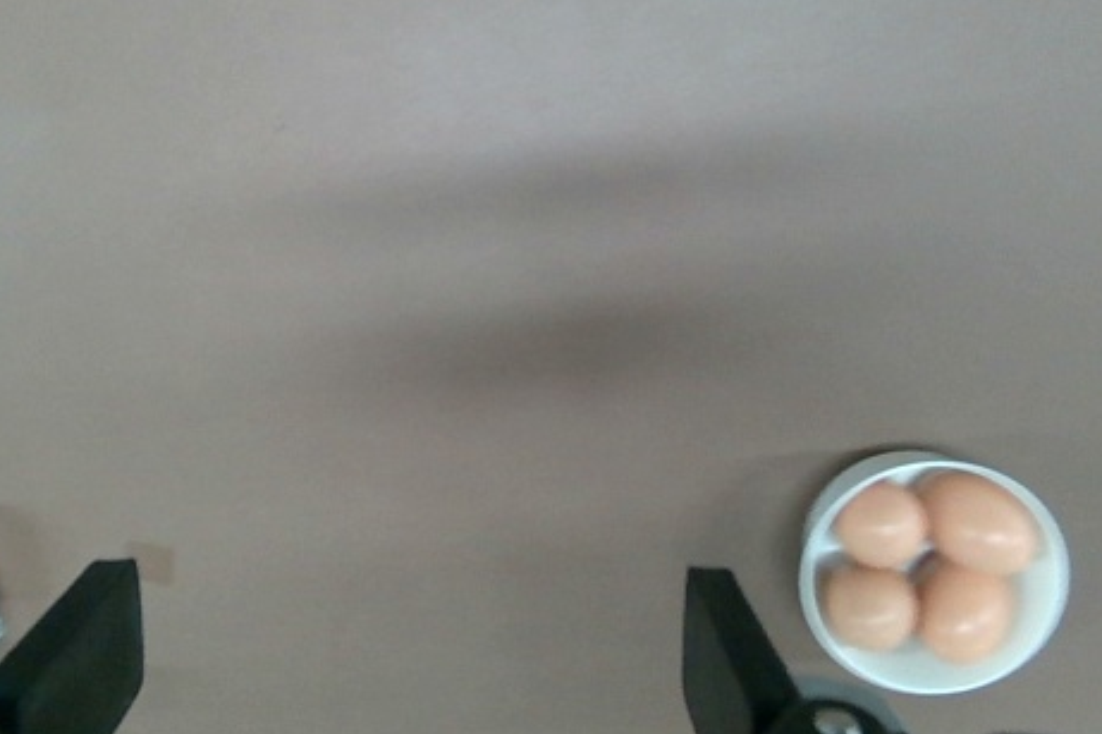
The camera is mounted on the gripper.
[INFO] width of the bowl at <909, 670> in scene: 12.3 cm
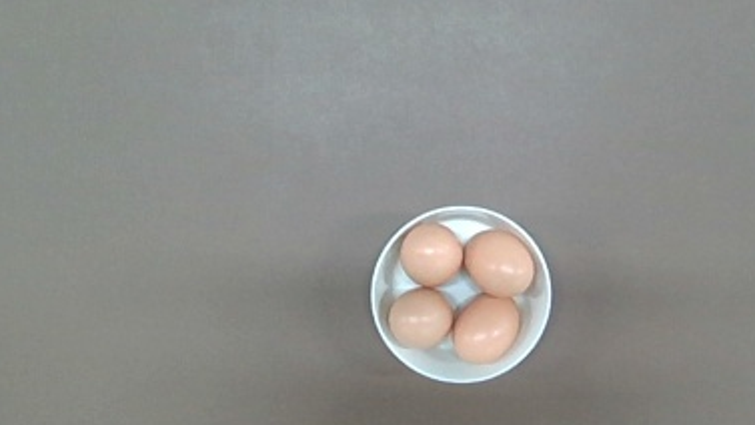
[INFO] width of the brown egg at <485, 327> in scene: 4.3 cm
